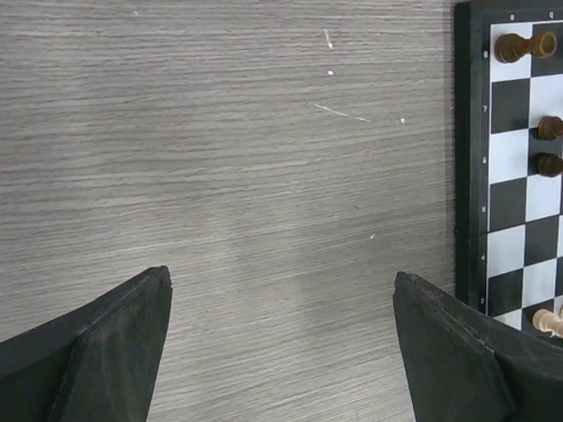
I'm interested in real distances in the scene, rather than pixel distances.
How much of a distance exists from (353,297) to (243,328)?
0.240 feet

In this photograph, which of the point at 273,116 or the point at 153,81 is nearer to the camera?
the point at 153,81

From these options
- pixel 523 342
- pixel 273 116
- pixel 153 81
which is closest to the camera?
pixel 523 342

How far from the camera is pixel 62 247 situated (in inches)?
9.27

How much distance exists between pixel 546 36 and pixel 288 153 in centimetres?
15.4

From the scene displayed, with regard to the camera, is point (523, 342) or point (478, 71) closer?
point (523, 342)

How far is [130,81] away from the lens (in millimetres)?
231

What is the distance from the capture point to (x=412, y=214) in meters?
0.307

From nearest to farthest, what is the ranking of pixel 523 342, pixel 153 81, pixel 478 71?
pixel 523 342
pixel 153 81
pixel 478 71

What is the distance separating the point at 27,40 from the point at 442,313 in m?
0.207

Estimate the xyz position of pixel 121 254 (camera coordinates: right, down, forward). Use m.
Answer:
(-0.082, 0.022, 0.246)

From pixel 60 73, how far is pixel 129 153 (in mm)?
46

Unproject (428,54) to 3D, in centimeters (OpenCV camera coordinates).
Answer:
(8.8, -9.4, 28.7)

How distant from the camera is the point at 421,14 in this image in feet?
0.919

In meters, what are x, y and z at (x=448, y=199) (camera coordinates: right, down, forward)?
(0.110, -0.008, 0.315)

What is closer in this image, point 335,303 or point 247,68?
point 247,68

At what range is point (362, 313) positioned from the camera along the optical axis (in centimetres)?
30.9

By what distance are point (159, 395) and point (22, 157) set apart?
14.6 centimetres

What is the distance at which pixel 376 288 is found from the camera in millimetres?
309

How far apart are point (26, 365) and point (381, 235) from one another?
0.820 ft

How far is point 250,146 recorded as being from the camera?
10.20 inches

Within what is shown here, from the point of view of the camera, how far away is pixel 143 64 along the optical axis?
0.761 ft

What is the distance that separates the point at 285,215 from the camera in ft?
0.902
